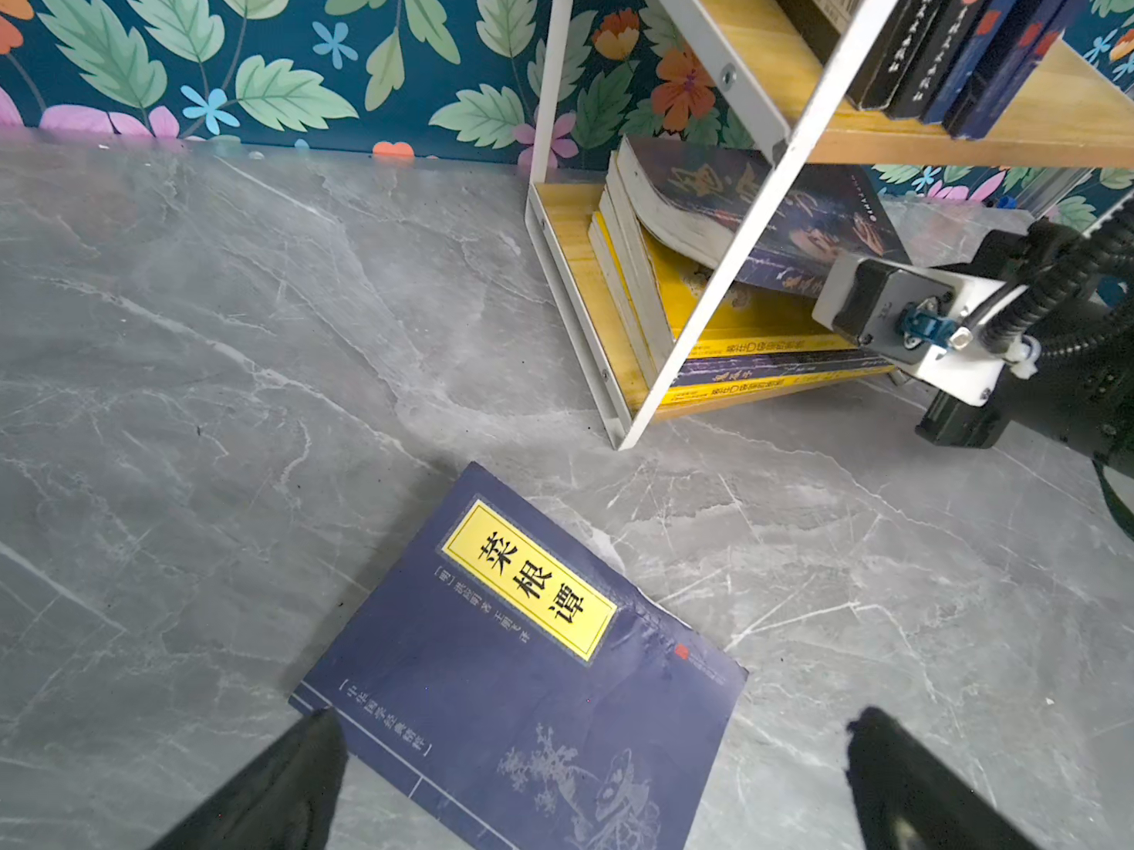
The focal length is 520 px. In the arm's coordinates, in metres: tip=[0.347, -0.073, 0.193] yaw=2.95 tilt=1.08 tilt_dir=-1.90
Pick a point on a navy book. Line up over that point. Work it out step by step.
Navy book: pixel (534, 703)
Spot straight below the gripper: (498, 790)
Offset right in the picture ~ 0.013 m
Offset up in the picture ~ 0.033 m
Picture right, in the arm's axes = (cos(yaw), sin(yaw)) = (cos(2.95), sin(2.95)) = (-0.982, 0.190)
Picture up, in the arm's axes = (-sin(yaw), cos(yaw)) = (-0.190, -0.982)
Move = offset right * picture right + offset up * picture up = 0.013 * (-0.982, 0.190) + 0.033 * (-0.190, -0.982) = (-0.019, -0.030) m
Goal = tip + move = (0.347, -0.073) + (-0.019, -0.030) = (0.328, -0.103) m
Length of the move = sqrt((-0.019)**2 + (-0.030)**2) = 0.036 m
Lined up before the move (within 0.02 m)? 0.036 >= 0.02, so no
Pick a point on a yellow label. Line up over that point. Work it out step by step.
Yellow label: pixel (524, 575)
Spot straight below the gripper: (498, 790)
Offset right in the picture ~ 0.003 m
Offset up in the picture ~ 0.088 m
Picture right, in the arm's axes = (cos(yaw), sin(yaw)) = (cos(2.95), sin(2.95)) = (-0.982, 0.190)
Picture up, in the arm's axes = (-sin(yaw), cos(yaw)) = (-0.190, -0.982)
Move = offset right * picture right + offset up * picture up = 0.003 * (-0.982, 0.190) + 0.088 * (-0.190, -0.982) = (-0.020, -0.086) m
Goal = tip + move = (0.347, -0.073) + (-0.020, -0.086) = (0.327, -0.159) m
Length of the move = sqrt((-0.020)**2 + (-0.086)**2) = 0.088 m
Lined up before the move (within 0.02 m)? 0.088 >= 0.02, so no
